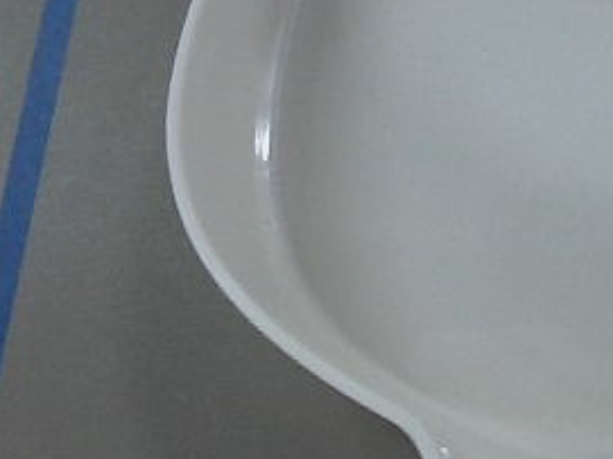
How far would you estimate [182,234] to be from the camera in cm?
29.7

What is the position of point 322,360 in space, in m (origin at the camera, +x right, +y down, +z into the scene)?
(0.003, 0.027, 0.212)

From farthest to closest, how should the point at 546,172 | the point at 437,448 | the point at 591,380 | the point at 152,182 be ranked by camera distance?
the point at 152,182 → the point at 546,172 → the point at 591,380 → the point at 437,448

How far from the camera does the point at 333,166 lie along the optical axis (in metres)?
0.294

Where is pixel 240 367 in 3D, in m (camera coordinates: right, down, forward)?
(-0.017, 0.037, 0.281)

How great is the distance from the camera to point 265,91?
0.992 ft

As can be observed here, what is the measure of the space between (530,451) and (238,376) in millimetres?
80

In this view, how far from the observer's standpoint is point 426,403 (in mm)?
262

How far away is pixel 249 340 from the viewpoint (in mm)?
283

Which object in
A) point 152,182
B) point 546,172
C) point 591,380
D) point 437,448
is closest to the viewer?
point 437,448

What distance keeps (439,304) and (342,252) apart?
0.100ft

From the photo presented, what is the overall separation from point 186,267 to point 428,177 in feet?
0.233

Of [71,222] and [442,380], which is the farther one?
[71,222]

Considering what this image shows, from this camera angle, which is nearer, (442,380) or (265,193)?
(442,380)

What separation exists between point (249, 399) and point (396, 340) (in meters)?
0.042

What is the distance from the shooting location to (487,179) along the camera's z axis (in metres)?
0.283

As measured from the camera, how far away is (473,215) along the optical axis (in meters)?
0.280

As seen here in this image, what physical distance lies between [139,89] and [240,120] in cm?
4.2

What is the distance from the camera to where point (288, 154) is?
29.7 centimetres

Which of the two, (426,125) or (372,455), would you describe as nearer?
(372,455)

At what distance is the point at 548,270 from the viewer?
10.66 inches

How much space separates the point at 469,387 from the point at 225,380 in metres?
0.065

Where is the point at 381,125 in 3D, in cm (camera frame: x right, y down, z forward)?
(2.1, -2.9, 29.5)
